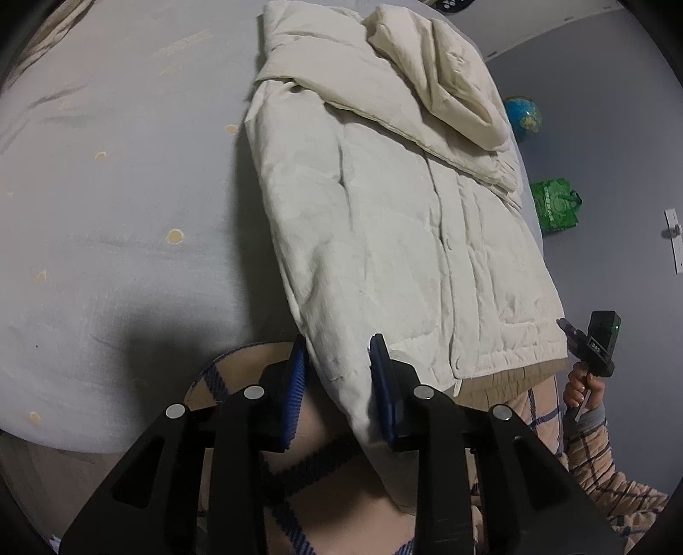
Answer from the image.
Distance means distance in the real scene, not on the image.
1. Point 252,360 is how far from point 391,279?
129 millimeters
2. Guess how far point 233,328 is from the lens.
190 millimeters
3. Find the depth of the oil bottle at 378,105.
not in the image
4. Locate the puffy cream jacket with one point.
383,222
